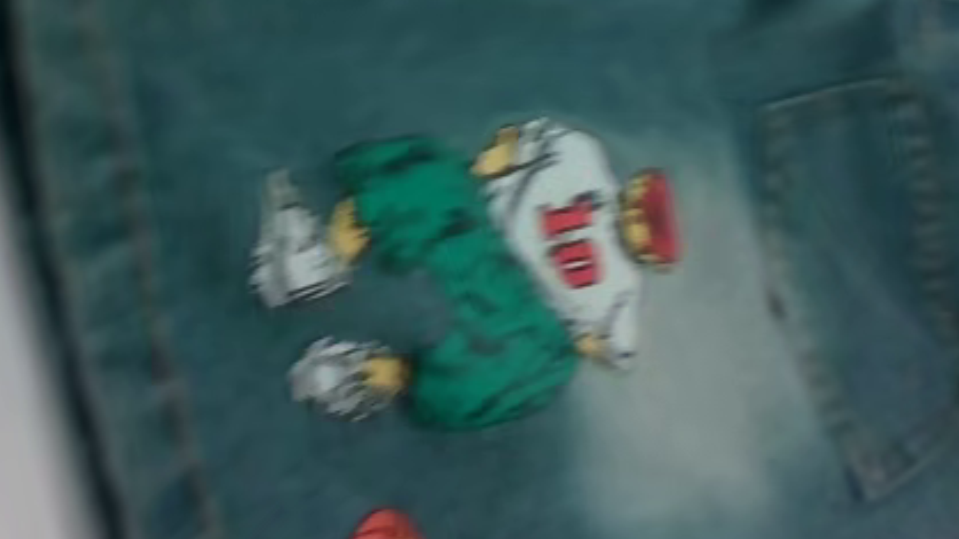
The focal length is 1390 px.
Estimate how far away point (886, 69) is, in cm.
45.3
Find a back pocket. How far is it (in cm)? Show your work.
Location: (861, 299)
Edge pixels: (829, 90), (896, 484)
Size in the image = √((896 - 829)² + (484 - 90)²) = 400 px
Physical size ≈ 11.9 cm
Depth = focal length · physical size / size in the image = 1390 · 11.9 / 400 = 41.4 cm
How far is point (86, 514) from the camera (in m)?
0.193
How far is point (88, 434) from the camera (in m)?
0.196
